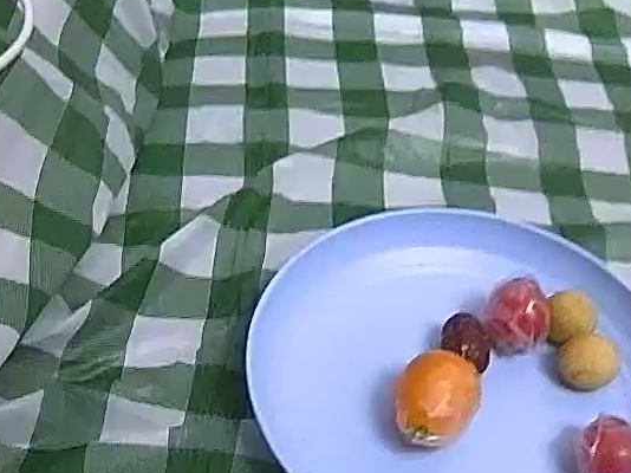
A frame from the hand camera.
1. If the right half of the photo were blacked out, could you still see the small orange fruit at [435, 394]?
no
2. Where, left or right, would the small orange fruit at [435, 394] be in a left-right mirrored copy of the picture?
left
